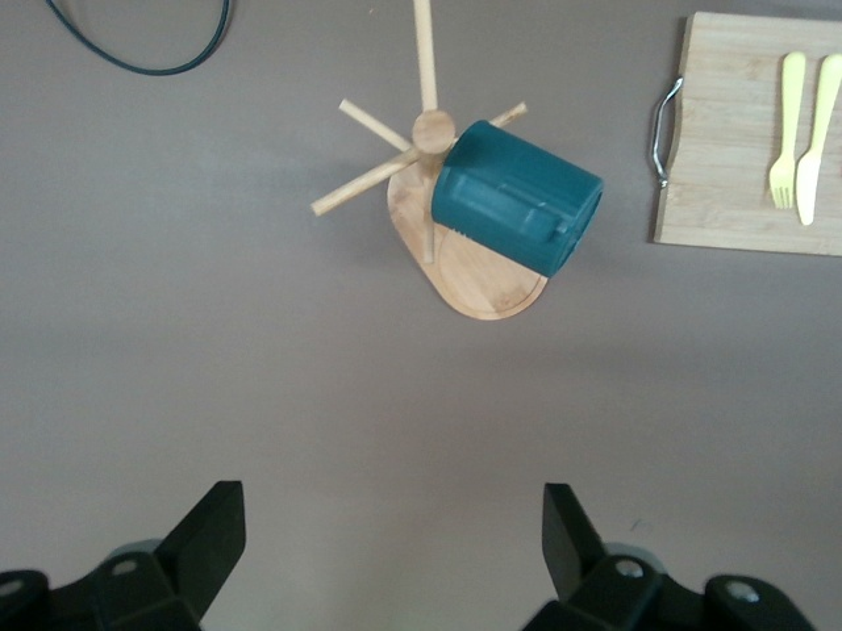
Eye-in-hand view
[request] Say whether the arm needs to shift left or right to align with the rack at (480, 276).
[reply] right
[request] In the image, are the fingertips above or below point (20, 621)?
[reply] above
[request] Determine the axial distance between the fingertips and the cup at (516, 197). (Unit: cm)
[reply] ~17.0 centimeters
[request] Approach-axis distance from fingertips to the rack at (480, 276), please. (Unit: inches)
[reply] ~16.8 inches
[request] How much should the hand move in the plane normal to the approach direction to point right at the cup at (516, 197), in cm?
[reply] right by 6.8 centimeters and up by 12.6 centimeters
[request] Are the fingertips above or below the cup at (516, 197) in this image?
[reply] below
